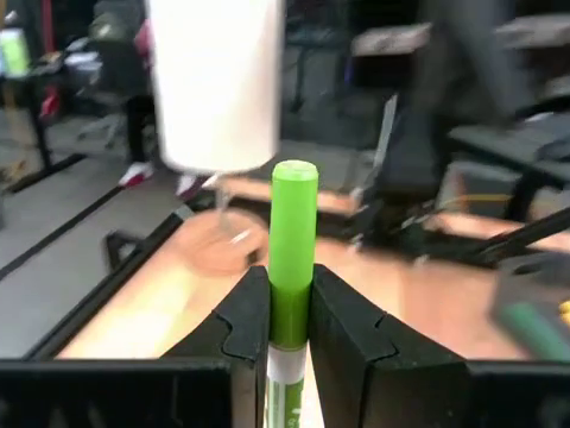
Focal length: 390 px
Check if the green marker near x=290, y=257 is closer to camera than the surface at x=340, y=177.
Yep.
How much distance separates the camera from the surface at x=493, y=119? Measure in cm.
I'd say 15.9 centimeters.
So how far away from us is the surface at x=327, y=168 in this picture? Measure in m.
About 3.122 meters from the camera.
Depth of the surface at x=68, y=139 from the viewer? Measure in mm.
Maybe 3294 millimeters.
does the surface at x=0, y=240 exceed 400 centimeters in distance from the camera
Nope.
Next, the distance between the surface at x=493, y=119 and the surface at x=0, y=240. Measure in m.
2.397 meters or so.
